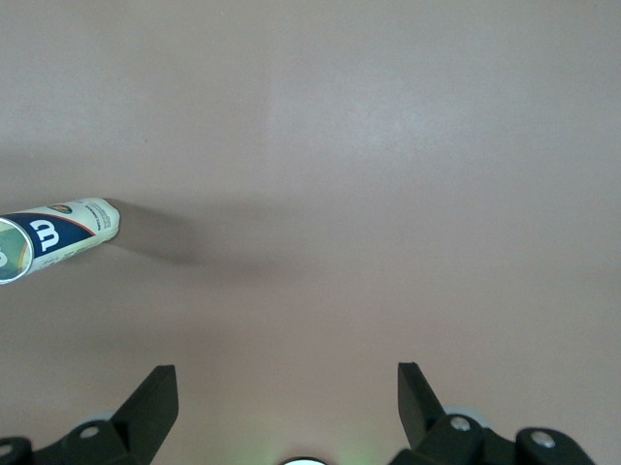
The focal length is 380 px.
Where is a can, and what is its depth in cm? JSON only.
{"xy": [42, 236], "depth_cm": 42.9}
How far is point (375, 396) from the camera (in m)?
0.673
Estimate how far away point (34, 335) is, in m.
0.646
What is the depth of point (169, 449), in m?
0.694
